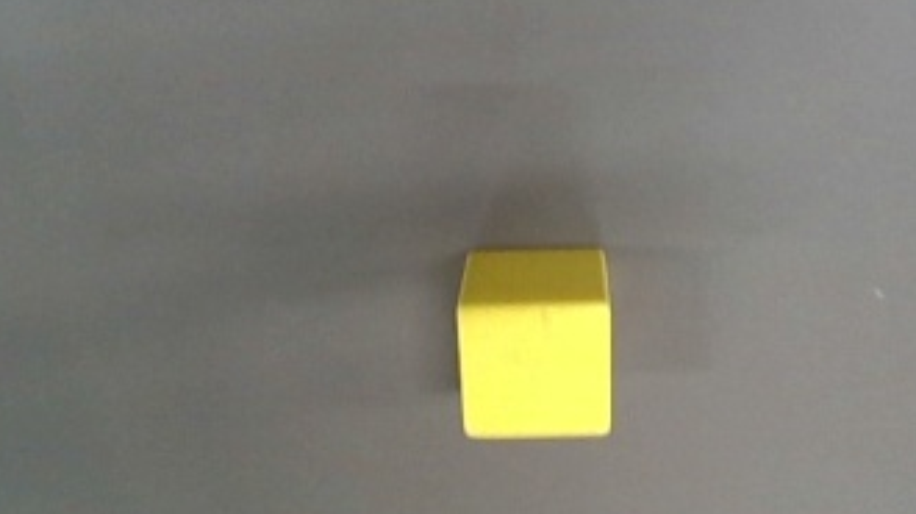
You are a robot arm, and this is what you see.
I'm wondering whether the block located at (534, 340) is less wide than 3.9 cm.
no
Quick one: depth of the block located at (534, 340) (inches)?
It's about 13.6 in away.
